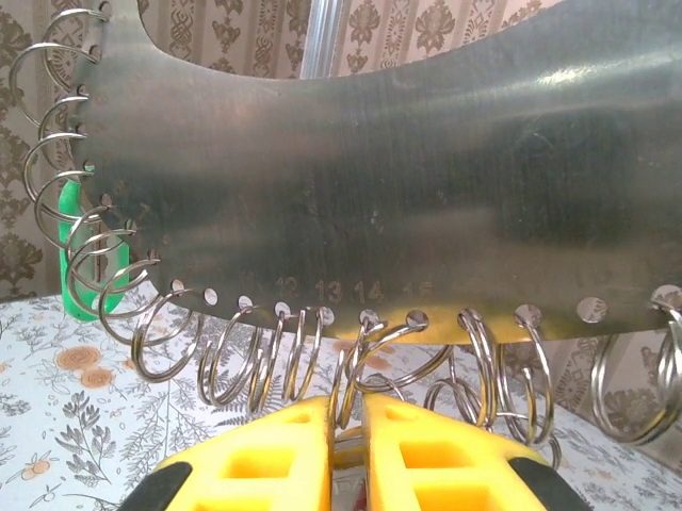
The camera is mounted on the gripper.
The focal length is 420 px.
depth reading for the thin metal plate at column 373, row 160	8.0 cm.
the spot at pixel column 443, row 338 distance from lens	8.3 cm.
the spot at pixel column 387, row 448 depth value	6.6 cm.
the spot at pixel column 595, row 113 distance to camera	6.2 cm.
